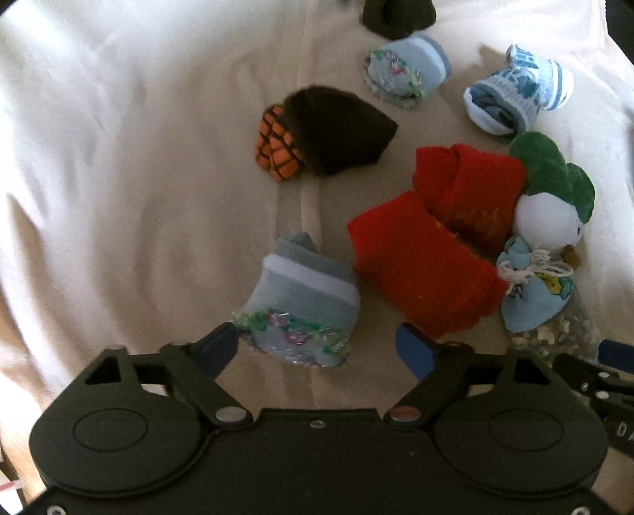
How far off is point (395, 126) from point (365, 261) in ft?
0.28

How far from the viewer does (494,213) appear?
0.14 meters

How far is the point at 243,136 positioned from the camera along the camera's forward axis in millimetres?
179

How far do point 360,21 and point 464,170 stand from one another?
0.630 ft

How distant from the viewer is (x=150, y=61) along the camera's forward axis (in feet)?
0.59

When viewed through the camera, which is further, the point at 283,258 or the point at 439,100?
the point at 439,100

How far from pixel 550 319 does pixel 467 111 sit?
149 mm

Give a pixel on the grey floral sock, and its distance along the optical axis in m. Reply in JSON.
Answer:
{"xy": [301, 313], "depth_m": 0.133}

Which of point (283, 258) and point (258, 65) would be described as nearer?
point (283, 258)

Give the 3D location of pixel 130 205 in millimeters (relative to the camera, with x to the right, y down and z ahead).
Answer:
(-129, -40, 166)

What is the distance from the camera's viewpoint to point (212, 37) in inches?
7.28

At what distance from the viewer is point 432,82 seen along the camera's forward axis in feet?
0.55

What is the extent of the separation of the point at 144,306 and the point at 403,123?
20.9 cm

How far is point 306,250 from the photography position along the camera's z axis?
0.14m

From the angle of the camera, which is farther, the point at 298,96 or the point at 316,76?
the point at 316,76

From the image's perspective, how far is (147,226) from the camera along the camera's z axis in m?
0.17

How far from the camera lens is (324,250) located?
0.17 m

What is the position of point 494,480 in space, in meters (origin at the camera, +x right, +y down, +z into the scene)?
(0.032, 0.040, 0.036)
